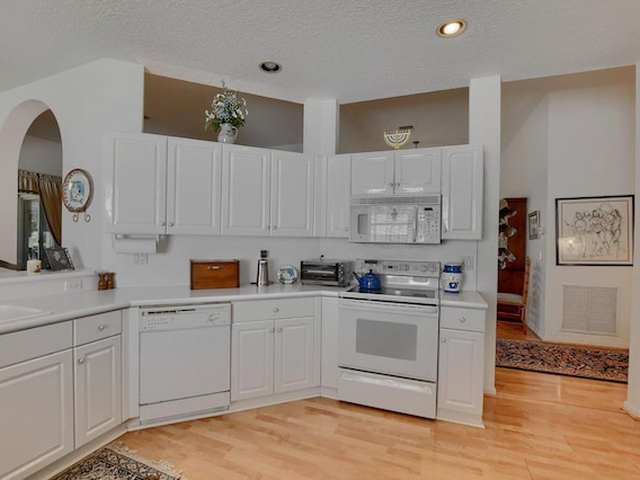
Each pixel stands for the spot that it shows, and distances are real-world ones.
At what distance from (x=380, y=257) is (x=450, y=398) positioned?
1.34 meters

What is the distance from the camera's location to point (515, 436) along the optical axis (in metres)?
2.33

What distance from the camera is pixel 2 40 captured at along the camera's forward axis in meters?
2.38

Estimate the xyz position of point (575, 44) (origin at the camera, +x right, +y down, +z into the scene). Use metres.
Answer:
(1.82, -1.40, 2.42)

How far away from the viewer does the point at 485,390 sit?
296cm

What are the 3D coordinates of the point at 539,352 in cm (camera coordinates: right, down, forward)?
(263, 135, 406)

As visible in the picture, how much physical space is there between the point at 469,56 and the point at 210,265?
105 inches

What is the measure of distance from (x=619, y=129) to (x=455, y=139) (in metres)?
1.88

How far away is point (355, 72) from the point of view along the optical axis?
113 inches

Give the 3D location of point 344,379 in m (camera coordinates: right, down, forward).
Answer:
(0.20, 1.14, 2.72)

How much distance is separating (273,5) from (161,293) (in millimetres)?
2112

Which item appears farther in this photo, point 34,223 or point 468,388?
point 34,223

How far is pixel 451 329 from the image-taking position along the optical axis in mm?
2460

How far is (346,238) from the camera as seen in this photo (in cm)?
327

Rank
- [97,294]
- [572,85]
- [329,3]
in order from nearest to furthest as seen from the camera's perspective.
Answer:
1. [329,3]
2. [97,294]
3. [572,85]

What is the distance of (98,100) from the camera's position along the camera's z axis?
268 cm

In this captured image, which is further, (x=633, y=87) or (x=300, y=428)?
(x=633, y=87)

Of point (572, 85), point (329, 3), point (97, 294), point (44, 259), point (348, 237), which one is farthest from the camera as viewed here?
point (44, 259)

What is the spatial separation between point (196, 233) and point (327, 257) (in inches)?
53.1

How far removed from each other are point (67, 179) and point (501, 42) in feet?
11.7

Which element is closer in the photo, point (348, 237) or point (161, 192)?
point (161, 192)

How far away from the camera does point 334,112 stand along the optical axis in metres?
3.40

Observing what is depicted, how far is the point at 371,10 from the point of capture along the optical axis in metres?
2.08
